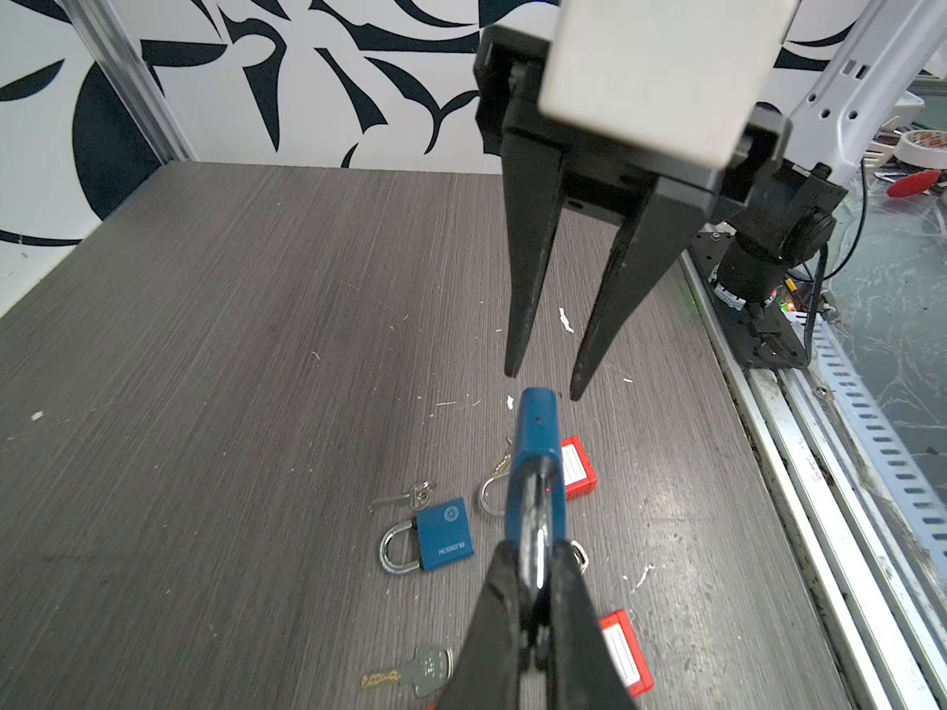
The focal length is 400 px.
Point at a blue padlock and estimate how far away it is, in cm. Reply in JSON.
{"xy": [443, 521], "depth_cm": 28.0}
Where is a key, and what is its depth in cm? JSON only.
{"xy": [427, 669], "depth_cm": 24.0}
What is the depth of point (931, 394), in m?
0.387
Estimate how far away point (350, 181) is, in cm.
57.3
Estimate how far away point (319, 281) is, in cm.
44.2
